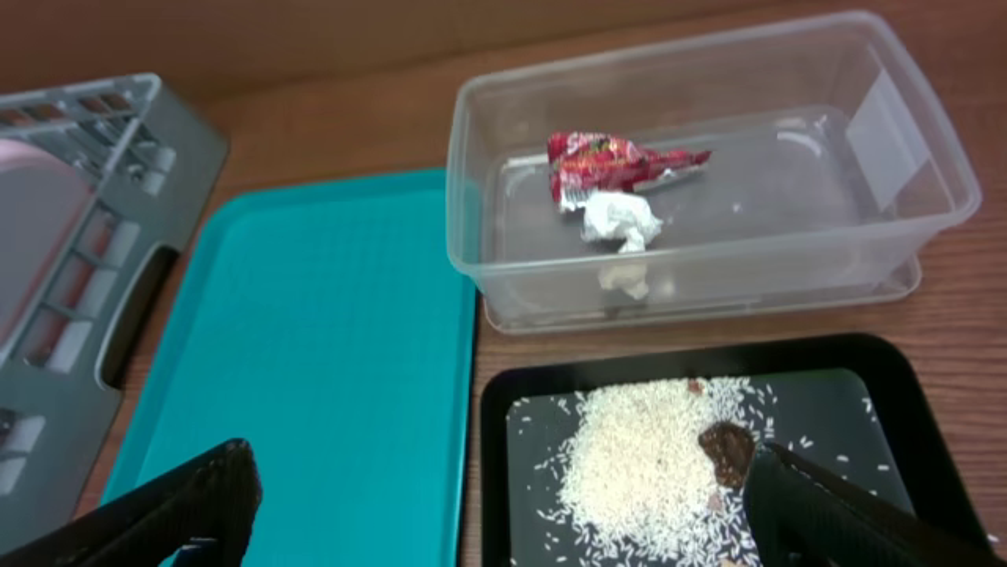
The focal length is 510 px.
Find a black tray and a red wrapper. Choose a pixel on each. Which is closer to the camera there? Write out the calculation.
Black tray: at (841, 369), depth: about 34.6 cm
Red wrapper: at (600, 163), depth: about 43.3 cm
Compare the depths: 34.6 < 43.3
Closer: black tray
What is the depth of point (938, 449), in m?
0.289
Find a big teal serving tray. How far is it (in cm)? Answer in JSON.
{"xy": [312, 363], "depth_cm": 44.4}
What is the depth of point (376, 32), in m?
0.583
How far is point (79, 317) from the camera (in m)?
0.443
